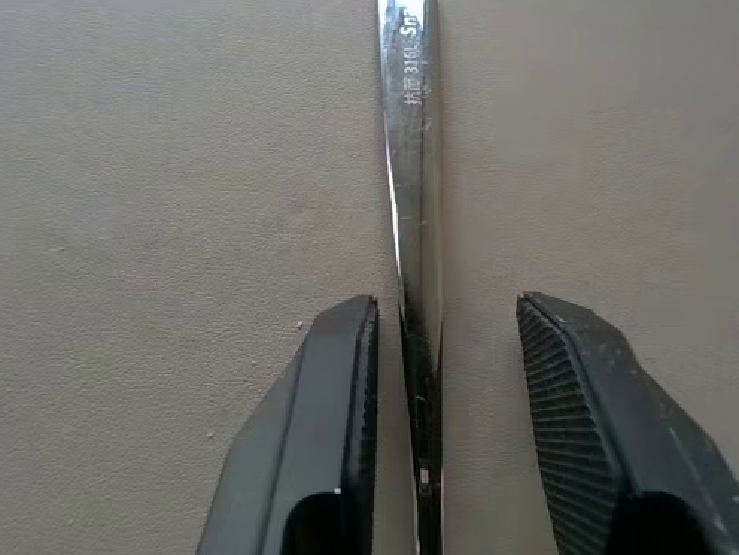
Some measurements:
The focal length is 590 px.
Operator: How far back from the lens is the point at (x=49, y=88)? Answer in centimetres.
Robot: 12.1 centimetres
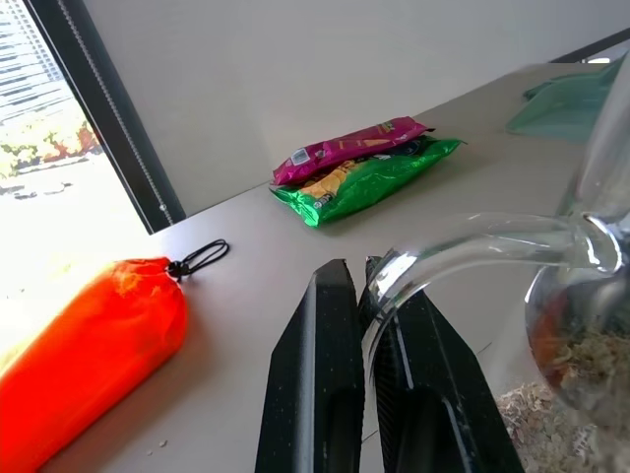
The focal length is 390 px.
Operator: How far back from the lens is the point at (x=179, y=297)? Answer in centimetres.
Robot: 30.9 centimetres
